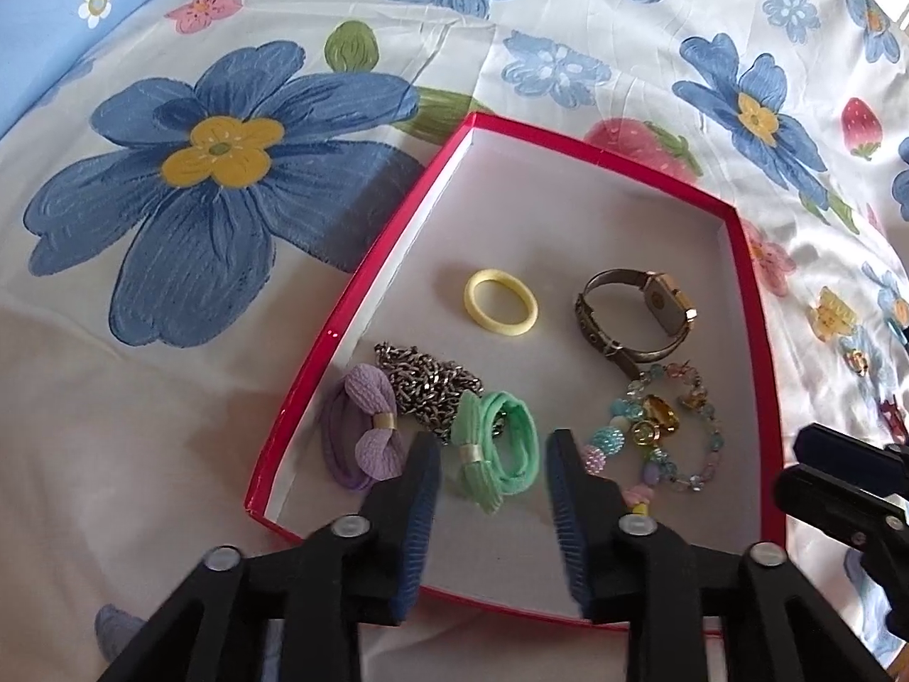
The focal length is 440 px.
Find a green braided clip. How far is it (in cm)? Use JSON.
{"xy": [483, 475], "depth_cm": 15.9}
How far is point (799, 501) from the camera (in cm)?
11.6
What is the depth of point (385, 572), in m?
0.069
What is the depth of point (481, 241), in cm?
25.0
